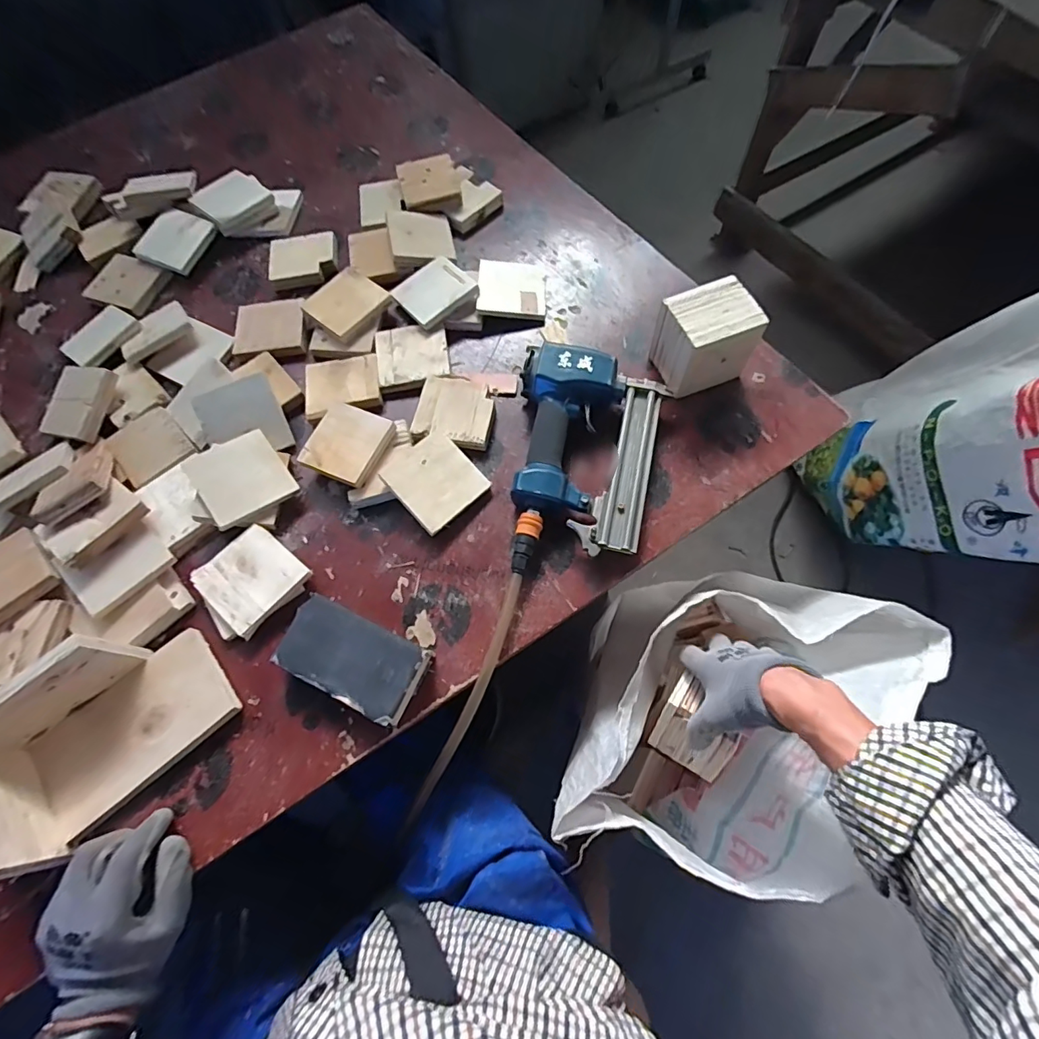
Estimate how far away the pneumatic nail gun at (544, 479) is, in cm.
56.3
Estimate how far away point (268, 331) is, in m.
0.674
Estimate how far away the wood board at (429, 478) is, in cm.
56.8
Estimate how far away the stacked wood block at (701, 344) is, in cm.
59.9
